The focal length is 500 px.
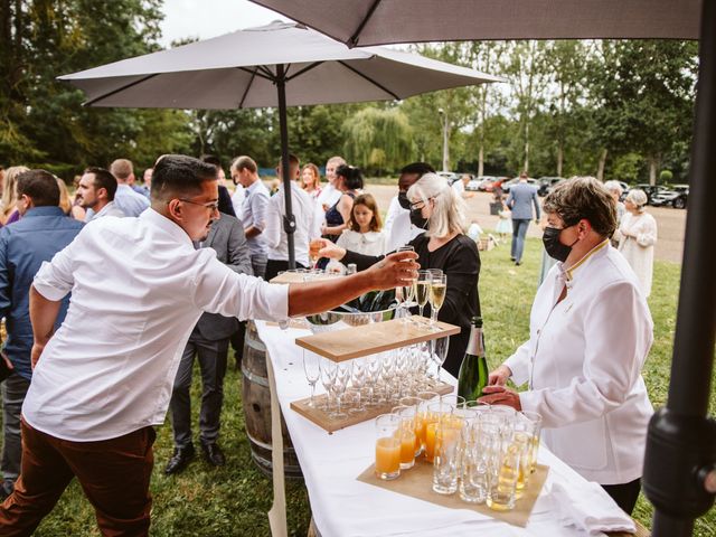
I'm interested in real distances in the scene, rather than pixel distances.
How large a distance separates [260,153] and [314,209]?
46.1 meters

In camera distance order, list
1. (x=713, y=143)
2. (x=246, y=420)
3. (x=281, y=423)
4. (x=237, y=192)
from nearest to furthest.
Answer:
(x=713, y=143) < (x=281, y=423) < (x=246, y=420) < (x=237, y=192)

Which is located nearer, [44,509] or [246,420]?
[44,509]

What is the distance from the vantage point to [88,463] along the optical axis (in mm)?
2189

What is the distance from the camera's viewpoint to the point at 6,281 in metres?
3.18

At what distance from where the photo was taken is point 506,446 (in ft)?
4.74

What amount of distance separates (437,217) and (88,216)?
3.95 m

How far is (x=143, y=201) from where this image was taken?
20.8 ft

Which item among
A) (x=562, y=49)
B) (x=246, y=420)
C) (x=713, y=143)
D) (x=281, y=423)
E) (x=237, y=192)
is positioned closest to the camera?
(x=713, y=143)

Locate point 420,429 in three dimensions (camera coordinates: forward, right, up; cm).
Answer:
(172, 21, -55)

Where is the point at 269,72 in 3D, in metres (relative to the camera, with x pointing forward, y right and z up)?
(4.46, -0.79, 1.75)

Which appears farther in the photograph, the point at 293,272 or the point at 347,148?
the point at 347,148

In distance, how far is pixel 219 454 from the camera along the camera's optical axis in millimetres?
4000

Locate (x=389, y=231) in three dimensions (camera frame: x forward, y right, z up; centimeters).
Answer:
(554, 35, 41)

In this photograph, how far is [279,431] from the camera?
2.91 meters

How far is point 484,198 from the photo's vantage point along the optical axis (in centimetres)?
3303

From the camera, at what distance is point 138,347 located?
2.14 m

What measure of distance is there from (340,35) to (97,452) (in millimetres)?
2054

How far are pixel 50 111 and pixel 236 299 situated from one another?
25739 mm

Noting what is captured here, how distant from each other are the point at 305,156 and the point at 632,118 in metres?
31.8

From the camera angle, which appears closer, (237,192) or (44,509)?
(44,509)

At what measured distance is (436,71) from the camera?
400 centimetres

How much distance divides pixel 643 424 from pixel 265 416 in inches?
92.2
